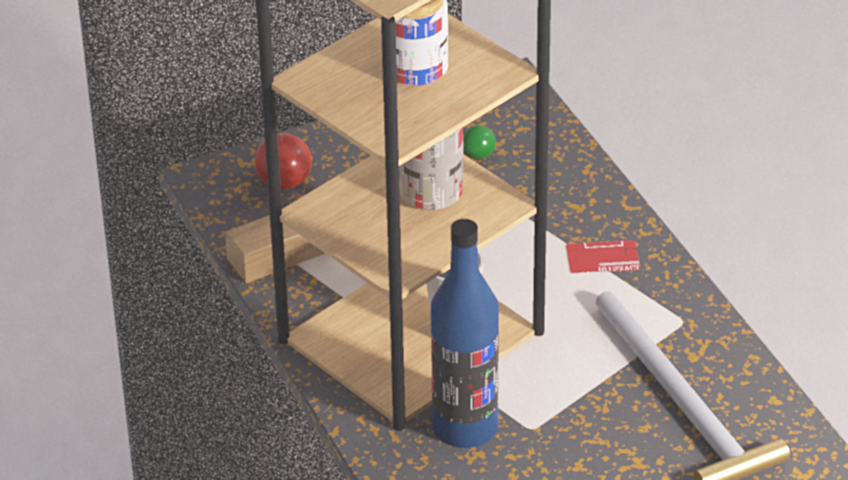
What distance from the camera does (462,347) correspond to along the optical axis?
124.22 inches

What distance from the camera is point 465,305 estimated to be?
123.16 inches

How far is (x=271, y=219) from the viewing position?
326.5 cm

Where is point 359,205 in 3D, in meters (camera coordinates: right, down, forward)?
(-0.074, -0.040, 3.275)

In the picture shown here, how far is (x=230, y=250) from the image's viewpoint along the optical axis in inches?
137.19

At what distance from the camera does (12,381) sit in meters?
4.70

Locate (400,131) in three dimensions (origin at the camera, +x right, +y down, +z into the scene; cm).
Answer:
(-2.5, -11.7, 307.0)

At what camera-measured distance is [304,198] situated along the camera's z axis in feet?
10.78

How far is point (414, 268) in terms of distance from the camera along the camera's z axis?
319.2cm

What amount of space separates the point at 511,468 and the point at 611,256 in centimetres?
38.2

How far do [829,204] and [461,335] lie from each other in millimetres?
1991

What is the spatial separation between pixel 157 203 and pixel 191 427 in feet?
1.48

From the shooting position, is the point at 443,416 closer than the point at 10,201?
Yes

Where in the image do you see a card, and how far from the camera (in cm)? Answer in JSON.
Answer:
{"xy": [602, 256], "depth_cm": 350.2}

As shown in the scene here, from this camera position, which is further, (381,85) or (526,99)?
(526,99)

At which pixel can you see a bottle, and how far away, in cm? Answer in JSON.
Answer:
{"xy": [464, 347], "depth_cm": 315.5}

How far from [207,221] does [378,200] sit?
35.8 centimetres

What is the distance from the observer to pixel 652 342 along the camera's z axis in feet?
11.00

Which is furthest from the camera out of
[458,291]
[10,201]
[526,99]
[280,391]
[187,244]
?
[10,201]
